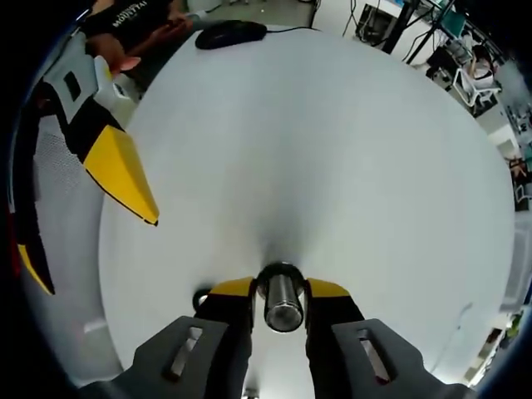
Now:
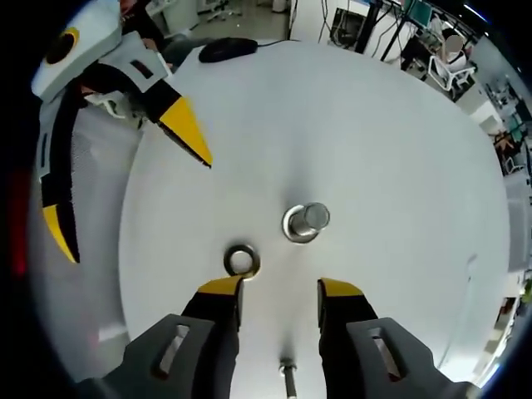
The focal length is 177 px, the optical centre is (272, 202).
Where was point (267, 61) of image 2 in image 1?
[276, 51]
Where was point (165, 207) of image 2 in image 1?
[138, 228]
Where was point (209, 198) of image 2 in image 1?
[182, 228]
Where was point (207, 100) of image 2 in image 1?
[194, 98]
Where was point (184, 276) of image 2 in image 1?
[157, 303]
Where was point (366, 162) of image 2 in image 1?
[381, 202]
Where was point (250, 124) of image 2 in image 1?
[239, 134]
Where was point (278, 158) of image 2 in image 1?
[267, 188]
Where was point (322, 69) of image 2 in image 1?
[344, 67]
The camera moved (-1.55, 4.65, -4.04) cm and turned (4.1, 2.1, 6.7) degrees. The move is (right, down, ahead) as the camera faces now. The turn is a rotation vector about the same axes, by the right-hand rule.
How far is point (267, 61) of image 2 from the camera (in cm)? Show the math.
Same point in image 1: (276, 51)
Lens distortion: too large to triangulate
Estimated depth ≈ 22.5 cm
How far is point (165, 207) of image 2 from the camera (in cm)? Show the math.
Same point in image 1: (138, 228)
Lens distortion: too large to triangulate
Estimated depth ≈ 17.1 cm
